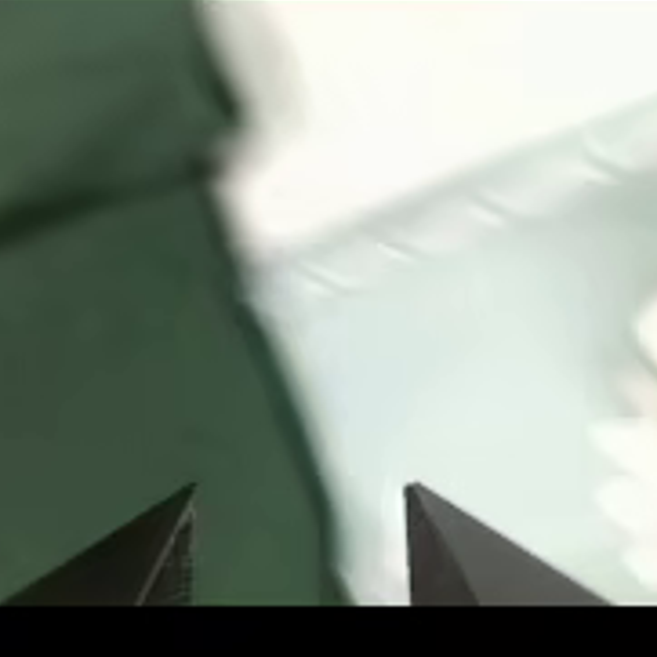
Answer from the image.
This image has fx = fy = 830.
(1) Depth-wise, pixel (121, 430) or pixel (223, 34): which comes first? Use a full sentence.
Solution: Measured from the camera, the closer of pixel (121, 430) and pixel (223, 34) is pixel (223, 34).
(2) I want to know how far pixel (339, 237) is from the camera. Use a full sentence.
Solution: Pixel (339, 237) appears at a camera distance of 0.309 m.
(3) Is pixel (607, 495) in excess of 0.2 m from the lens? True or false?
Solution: True
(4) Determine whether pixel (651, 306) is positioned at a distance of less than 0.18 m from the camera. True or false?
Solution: False
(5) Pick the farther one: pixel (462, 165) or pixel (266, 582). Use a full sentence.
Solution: Between pixel (462, 165) and pixel (266, 582), the greater distance from the camera belongs to pixel (266, 582).
